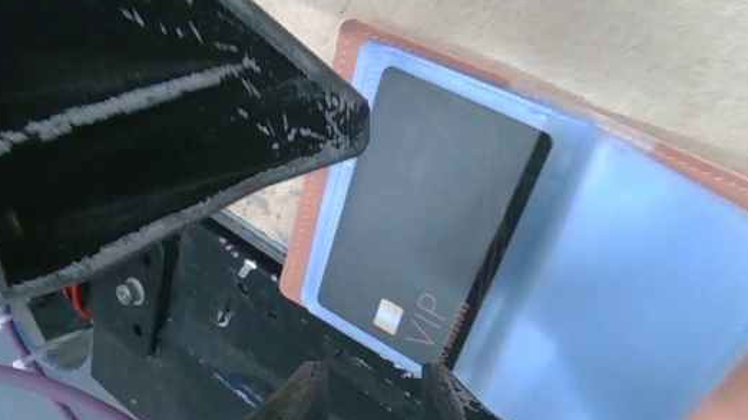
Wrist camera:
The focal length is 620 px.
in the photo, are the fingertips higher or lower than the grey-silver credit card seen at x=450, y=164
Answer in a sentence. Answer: The fingertips are lower in the photo.
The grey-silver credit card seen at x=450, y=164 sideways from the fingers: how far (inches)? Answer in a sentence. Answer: The left/right gap between the gripper fingers and the grey-silver credit card seen at x=450, y=164 measures 0.9 in right.
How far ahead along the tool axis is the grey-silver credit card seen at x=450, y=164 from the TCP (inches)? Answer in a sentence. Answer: The approach-axis offset between the TCP and the grey-silver credit card seen at x=450, y=164 is 2.5 in.
